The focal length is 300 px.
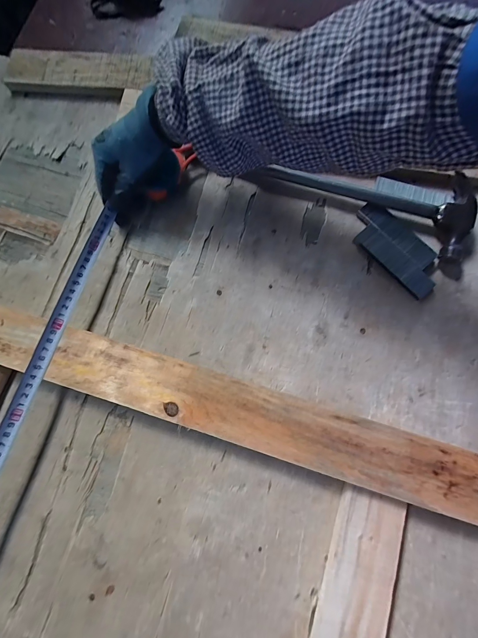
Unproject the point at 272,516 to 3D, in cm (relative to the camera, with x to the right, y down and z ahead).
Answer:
(3.4, 20.1, 30.4)

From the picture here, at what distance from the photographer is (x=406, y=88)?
0.194 metres

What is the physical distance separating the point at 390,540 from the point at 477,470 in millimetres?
106

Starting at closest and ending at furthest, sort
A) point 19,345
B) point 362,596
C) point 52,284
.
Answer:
point 362,596 → point 19,345 → point 52,284

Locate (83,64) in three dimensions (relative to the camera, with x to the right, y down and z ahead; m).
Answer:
(-0.221, -0.361, 0.423)

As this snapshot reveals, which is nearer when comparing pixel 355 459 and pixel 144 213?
pixel 355 459

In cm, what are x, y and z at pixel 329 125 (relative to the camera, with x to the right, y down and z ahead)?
(6.8, -14.7, 22.6)

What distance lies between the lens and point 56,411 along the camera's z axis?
0.336 m

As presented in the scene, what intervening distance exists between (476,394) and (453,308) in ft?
0.320

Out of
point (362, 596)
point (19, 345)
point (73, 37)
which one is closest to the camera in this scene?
point (362, 596)

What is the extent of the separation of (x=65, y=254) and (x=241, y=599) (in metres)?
0.428

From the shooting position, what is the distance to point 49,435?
1.086ft

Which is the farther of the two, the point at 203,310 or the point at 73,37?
the point at 73,37

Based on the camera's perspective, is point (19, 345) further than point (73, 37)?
No

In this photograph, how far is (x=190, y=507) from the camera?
1.001 feet

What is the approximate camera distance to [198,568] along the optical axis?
0.956ft

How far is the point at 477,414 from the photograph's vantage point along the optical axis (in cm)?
31.7

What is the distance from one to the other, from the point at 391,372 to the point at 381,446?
0.286 feet

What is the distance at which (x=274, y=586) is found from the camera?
288 millimetres

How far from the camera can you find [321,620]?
0.265 metres

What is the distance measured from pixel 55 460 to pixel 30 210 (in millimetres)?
317

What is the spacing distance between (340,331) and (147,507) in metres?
0.282

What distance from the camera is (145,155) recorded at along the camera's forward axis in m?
0.325
